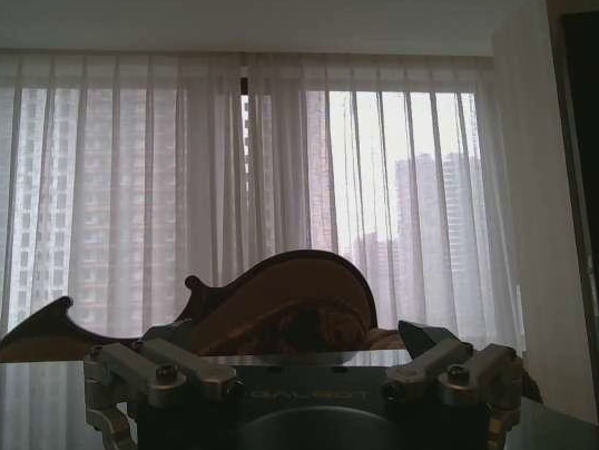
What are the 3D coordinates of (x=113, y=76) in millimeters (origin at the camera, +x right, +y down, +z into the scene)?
(-1120, -894, 2551)

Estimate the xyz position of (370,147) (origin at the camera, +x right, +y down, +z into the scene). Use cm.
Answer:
(43.3, -47.8, 272.0)

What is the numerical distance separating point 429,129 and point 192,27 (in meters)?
1.536

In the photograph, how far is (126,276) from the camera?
7.828 feet

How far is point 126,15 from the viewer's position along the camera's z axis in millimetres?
2072

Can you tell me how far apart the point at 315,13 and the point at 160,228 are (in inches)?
55.27

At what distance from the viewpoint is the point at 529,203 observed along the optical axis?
2084mm

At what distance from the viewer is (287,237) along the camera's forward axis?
257.4 centimetres

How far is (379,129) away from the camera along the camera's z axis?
2.744 m

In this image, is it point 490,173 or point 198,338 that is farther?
point 490,173

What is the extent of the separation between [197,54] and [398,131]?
1329 millimetres

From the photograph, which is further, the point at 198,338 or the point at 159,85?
the point at 159,85

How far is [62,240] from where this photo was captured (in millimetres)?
2366

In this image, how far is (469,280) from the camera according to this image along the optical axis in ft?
8.717

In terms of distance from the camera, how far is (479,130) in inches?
111.06

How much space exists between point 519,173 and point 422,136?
74.1 centimetres

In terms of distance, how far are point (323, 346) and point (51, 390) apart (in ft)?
3.991

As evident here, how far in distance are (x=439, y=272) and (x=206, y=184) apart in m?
1.473

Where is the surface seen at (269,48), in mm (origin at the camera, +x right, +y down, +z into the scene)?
(-170, -1008, 2479)

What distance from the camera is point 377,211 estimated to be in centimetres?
266.1
